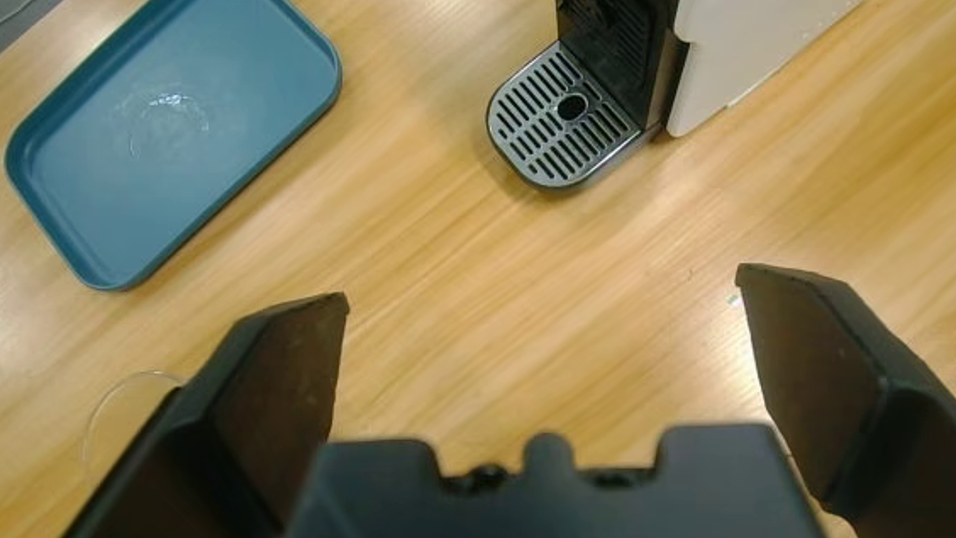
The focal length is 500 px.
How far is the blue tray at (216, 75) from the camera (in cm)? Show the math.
True size ≈ 24.0 cm
Opposite edges: (47, 232), (290, 5)
Size in pixels = √((290 - 47)² + (232 - 5)²) = 333 px
Distance = focal length · true size / size in pixels = 500 · 24.0 / 333 = 36.0 cm
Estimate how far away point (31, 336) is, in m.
0.352
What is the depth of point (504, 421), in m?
0.319
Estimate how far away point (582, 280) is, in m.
0.327
